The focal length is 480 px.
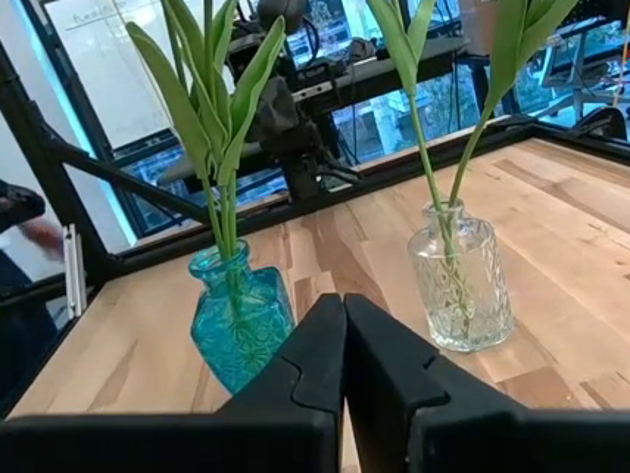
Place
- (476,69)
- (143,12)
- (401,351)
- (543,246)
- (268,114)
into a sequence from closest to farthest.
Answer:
1. (401,351)
2. (543,246)
3. (268,114)
4. (476,69)
5. (143,12)

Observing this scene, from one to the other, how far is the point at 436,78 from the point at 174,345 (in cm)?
87.0

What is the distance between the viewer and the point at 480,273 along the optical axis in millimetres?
340

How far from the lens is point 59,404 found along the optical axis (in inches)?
18.65

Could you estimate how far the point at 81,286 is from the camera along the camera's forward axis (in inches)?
27.98

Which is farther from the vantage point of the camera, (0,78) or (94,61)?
(94,61)

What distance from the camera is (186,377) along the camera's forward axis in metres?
0.45

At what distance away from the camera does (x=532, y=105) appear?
3.42 m

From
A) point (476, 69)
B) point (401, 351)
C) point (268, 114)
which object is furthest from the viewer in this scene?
point (476, 69)

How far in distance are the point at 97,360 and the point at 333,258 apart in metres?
0.30

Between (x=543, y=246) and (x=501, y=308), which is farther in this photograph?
(x=543, y=246)

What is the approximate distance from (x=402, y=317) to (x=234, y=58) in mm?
363

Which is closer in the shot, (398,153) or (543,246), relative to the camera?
(543,246)

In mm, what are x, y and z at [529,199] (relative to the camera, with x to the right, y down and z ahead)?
(249, -43, 566)

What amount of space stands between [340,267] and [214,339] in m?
0.25

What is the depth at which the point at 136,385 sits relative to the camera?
0.47 meters

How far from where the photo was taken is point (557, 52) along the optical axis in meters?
3.30

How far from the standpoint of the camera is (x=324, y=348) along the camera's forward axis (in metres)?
0.08

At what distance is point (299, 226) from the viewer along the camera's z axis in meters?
0.73

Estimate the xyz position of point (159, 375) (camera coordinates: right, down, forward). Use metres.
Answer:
(-0.154, 0.137, 0.469)

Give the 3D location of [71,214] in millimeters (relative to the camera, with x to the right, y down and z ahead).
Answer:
(-378, -34, 729)

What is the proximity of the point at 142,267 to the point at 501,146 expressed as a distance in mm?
613

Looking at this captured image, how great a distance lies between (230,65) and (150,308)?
327mm
